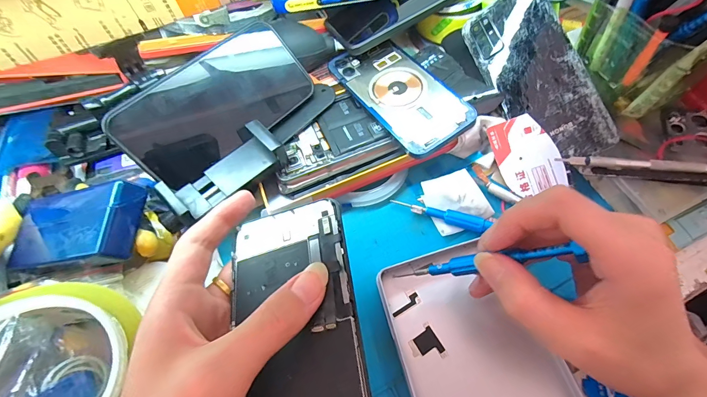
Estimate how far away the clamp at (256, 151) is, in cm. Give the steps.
Edges: (171, 208), (335, 96)
Physical size ≈ 15.6 cm
Apparent size = √((335 - 171)² + (208 - 96)²) = 199 px
Focal length ≈ 340 px
Distance from the camera = focal length × physical size / apparent size = 340 × 15.6 / 199 = 26.7 cm
